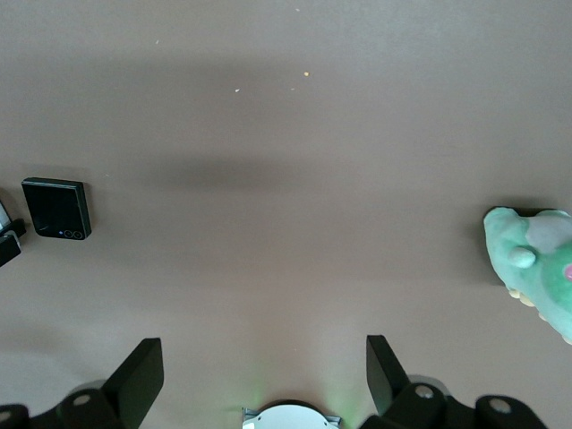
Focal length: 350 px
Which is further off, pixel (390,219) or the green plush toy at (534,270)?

pixel (390,219)

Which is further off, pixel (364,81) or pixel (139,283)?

pixel (139,283)

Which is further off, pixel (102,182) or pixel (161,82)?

pixel (102,182)

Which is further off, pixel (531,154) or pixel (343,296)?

pixel (343,296)

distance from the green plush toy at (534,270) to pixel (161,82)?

approximately 46.0 centimetres

